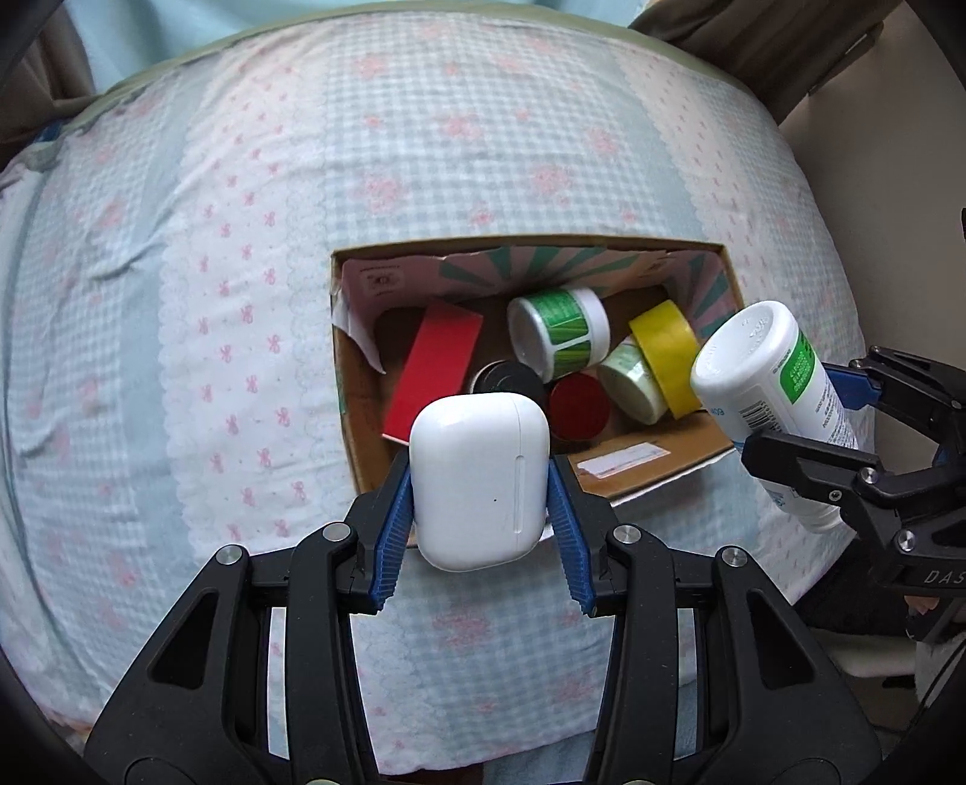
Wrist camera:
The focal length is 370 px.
Operator: Estimate the small white case's real width, not how big it looks in the image. I need it in centimeters. Round it.
Robot: It measures about 4 centimeters.
Operator: how far away is the cardboard box from the camera in this shot
I need it in centimeters. Round it.
Robot: 24 centimeters from the camera.
Operator: What's the length of the vector from the small white case at <477, 451> to the yellow tape roll at <665, 339> (centimeters)? Round it.
Robot: Roughly 20 centimeters.
